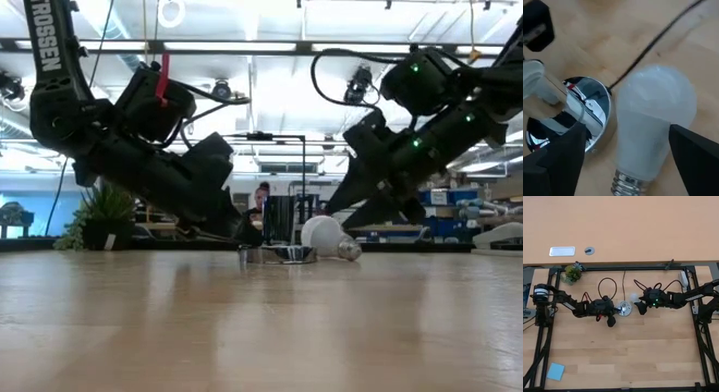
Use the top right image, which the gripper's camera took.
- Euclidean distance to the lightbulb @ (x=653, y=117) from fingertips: 2.9 cm
